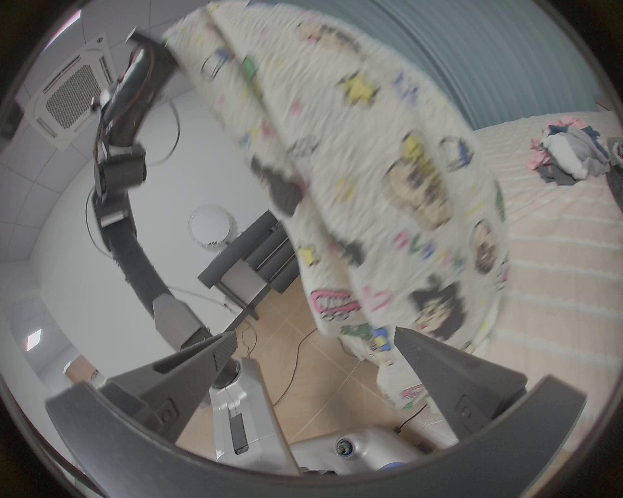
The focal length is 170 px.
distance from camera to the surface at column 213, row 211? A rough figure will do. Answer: Around 1.7 metres.
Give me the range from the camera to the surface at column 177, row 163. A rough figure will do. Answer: Around 1.5 metres.
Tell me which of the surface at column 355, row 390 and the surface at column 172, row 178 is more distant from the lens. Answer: The surface at column 172, row 178.
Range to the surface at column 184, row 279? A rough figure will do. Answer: Around 1.5 metres.
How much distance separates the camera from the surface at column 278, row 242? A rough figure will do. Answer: Around 1.8 metres.
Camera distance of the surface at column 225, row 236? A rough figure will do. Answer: Around 1.8 metres.
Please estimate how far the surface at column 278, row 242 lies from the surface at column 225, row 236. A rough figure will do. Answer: Around 0.6 metres.
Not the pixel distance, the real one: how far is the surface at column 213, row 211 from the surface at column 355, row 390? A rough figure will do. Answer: Around 2.0 metres.
